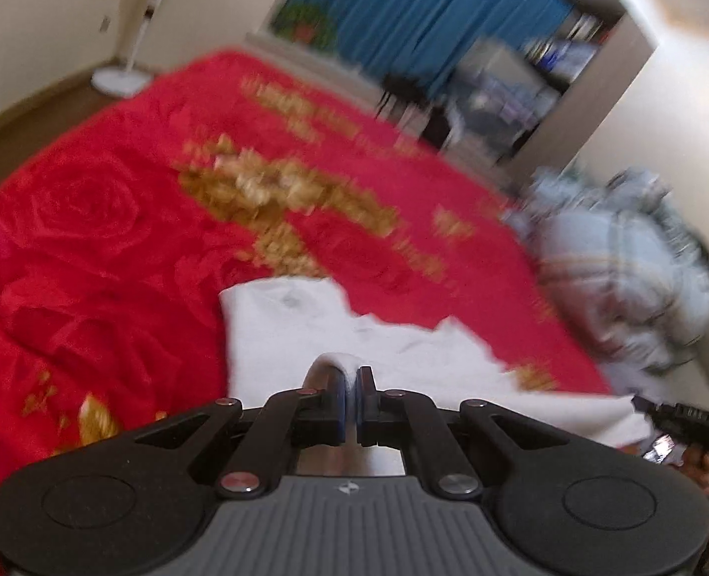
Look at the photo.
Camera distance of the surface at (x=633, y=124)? 191.1 centimeters
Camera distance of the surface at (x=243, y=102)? 89.1 centimeters
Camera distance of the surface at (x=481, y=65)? 212.2 centimeters
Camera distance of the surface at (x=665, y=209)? 110.4 centimeters
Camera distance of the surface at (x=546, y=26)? 214.1 centimeters
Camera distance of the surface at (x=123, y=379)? 27.2 centimeters
